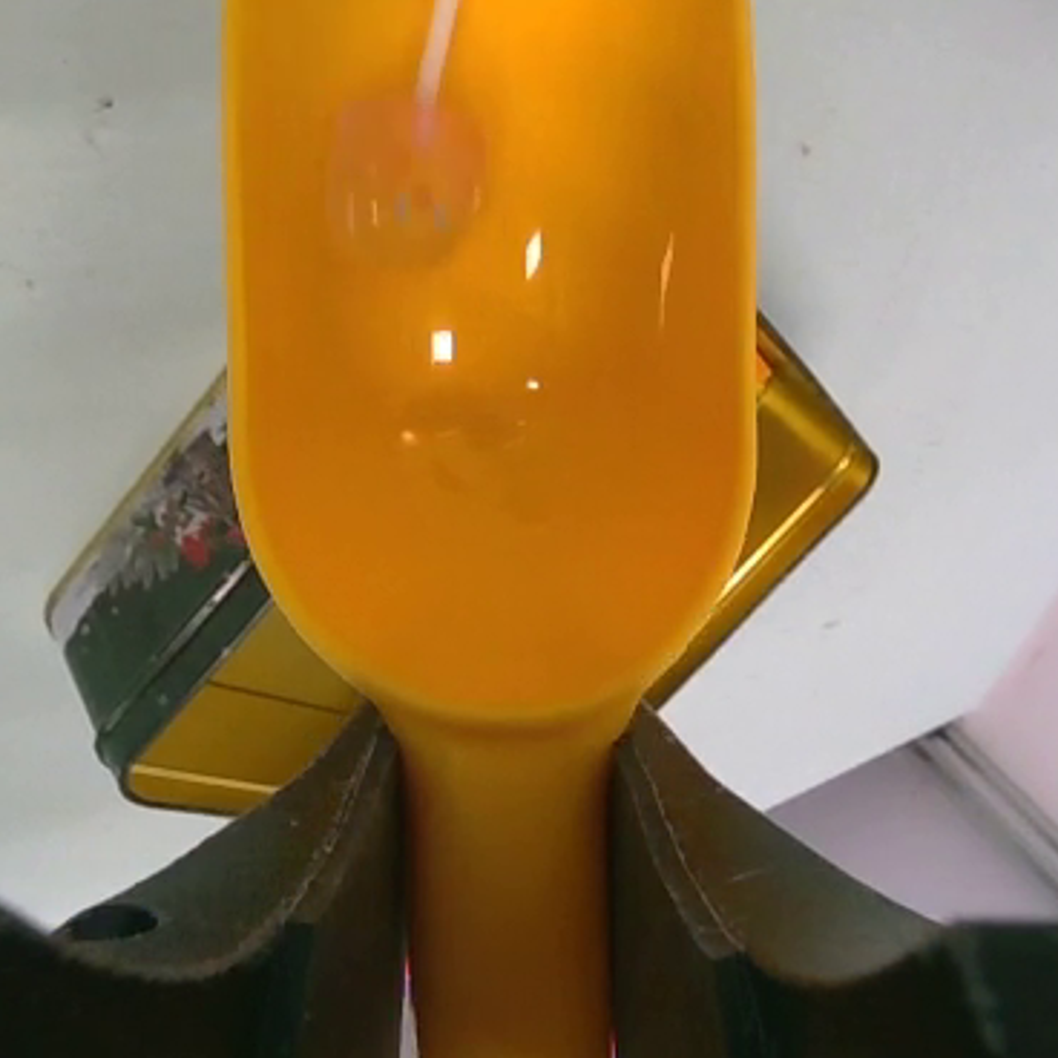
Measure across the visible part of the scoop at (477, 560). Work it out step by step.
Real span ≈ 4.9 cm
Edge pixels: (257, 560), (734, 560)
Span in the image = 734 - 257 = 477 px
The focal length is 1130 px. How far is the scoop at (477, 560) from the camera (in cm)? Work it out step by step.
Distance from the camera = focal length × real span / span in the image = 1130 × 4.9 / 477 = 11.6 cm
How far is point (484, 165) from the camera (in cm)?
11.5
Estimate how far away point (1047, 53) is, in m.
0.336
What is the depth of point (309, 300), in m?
0.115
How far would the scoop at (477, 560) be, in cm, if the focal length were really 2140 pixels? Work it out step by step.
Distance from the camera = focal length × real span / span in the image = 2140 × 4.9 / 477 = 22.0 cm
